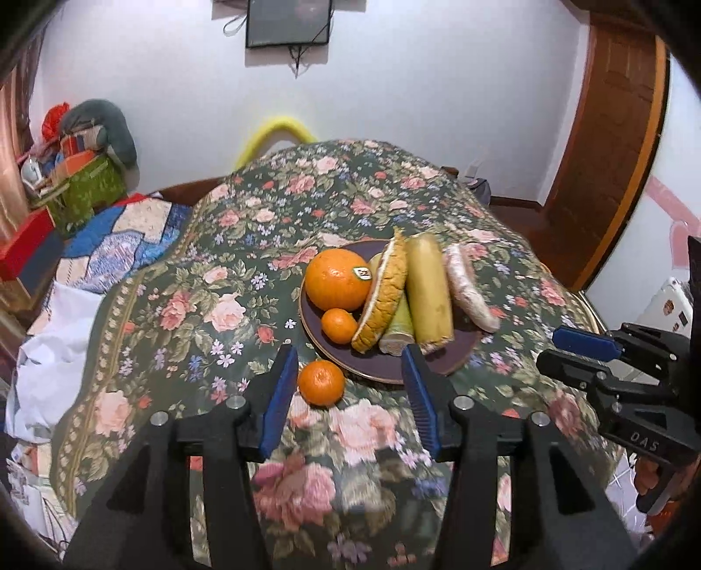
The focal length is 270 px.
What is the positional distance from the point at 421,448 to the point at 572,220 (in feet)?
7.409

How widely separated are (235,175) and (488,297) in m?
0.624

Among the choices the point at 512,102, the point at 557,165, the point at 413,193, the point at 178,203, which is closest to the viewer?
the point at 413,193

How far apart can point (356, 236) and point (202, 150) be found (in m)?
1.297

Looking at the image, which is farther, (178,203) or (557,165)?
(557,165)

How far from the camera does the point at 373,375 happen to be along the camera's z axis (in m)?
0.213

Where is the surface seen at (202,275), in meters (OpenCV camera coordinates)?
(-0.184, -0.009, 0.298)

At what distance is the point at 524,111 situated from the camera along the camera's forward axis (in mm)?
1319

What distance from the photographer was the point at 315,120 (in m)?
1.245

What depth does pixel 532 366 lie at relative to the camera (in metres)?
0.230

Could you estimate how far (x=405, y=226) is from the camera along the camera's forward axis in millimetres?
417

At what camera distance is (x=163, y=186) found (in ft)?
4.087

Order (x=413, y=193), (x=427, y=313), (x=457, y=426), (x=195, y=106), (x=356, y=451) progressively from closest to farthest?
(x=457, y=426) → (x=356, y=451) → (x=427, y=313) → (x=413, y=193) → (x=195, y=106)

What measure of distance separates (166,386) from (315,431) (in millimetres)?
141

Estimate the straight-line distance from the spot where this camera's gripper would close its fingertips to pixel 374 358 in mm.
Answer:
115

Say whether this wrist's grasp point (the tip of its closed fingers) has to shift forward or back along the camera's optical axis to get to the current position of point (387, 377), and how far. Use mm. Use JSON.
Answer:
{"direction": "forward", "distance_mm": 83}

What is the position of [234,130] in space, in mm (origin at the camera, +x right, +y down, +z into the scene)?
(-619, -806, 1164)

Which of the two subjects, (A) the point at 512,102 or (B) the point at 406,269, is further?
(A) the point at 512,102

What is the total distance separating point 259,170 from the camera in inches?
22.67

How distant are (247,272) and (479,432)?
0.304 meters

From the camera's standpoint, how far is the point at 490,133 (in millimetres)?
1444

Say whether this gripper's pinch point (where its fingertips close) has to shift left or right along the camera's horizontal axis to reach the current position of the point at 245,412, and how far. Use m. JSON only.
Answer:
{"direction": "left", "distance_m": 0.032}

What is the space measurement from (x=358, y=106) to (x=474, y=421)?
4.998 feet

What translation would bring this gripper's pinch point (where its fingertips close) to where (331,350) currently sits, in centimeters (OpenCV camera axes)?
(-1.7, 2.5, 10.1)

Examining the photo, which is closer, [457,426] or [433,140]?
[457,426]

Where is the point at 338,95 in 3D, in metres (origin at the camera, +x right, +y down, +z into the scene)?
(-0.067, -0.977, 1.163)

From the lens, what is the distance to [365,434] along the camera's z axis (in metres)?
0.185
